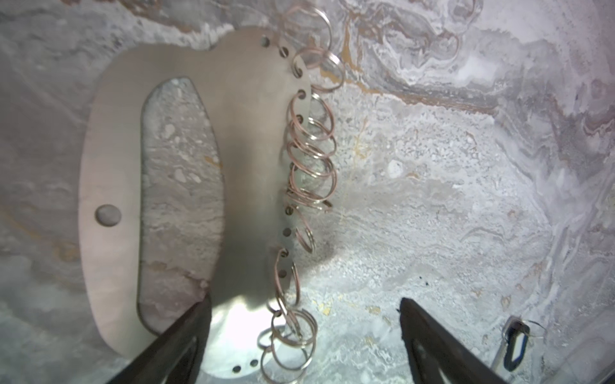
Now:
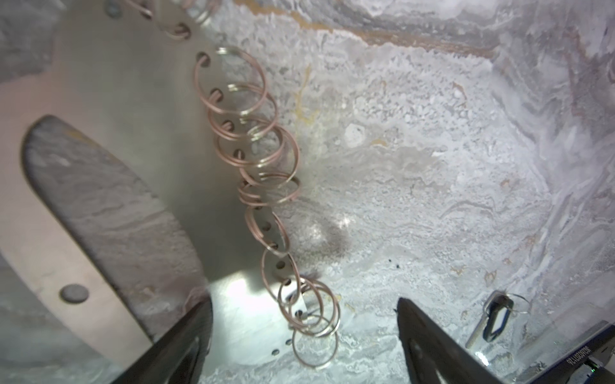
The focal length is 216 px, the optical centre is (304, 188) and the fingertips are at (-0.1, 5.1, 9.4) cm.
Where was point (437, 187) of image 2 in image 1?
[457, 214]
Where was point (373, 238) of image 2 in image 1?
[407, 256]
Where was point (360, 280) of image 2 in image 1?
[396, 294]
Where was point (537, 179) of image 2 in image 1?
[537, 211]
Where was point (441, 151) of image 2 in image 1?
[459, 184]
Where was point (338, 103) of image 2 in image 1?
[384, 144]
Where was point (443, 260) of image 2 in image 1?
[464, 281]
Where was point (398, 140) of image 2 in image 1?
[426, 174]
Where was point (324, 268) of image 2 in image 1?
[367, 280]
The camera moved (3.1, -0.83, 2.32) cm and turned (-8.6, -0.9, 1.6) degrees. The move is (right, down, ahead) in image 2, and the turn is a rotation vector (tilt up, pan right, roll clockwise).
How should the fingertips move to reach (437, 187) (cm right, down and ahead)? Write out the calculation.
Same point in image 1: (457, 214)
Lens distortion: small
Without the rotation = (457, 214) rotated by (8.6, 0.9, -1.6) degrees = (462, 177)
Shift in x = 462 - 437 = 25 px
Pixels from centre = 462 - 304 = 158 px
Depth = (focal length * move right - pixels from centre * move ahead) / shift = (216 * 3.1 - 158 * 2.32) / 25 = (669.6 - 366.56) / 25 = 303.04 / 25 = 12.1 cm
Right of the camera = (x - centre x) * depth / focal length = (437 - 304) * 12.1 / 216 = 7.5 cm
Down from the camera = (y - centre y) * depth / focal length = (187 - 188) * 12.1 / 216 = -0.1 cm
From the fingertips = (right, down, depth) - fingertips = (7.5, -0.1, 12.1) - (-0.1, 5.1, 9.4) = (7.6, -5.2, 2.7) cm
Between the fingers? no
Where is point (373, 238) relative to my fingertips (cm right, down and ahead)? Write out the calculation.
Same point in image 1: (407, 256)
Lens distortion: small
Without the rotation = (407, 256) rotated by (8.6, 0.9, -1.6) degrees = (409, 219)
Shift in x = 409 - 373 = 36 px
Pixels from centre = 409 - 304 = 105 px
Depth = (focal length * move right - pixels from centre * move ahead) / shift = (216 * 3.1 - 105 * 2.32) / 36 = (669.6 - 243.6) / 36 = 426 / 36 = 11.8 cm
Right of the camera = (x - centre x) * depth / focal length = (373 - 304) * 11.8 / 216 = 3.8 cm
Down from the camera = (y - centre y) * depth / focal length = (238 - 188) * 11.8 / 216 = 2.7 cm
From the fingertips = (right, down, depth) - fingertips = (3.8, 2.7, 11.8) - (-0.1, 5.1, 9.4) = (3.9, -2.4, 2.4) cm
Between the fingers? no
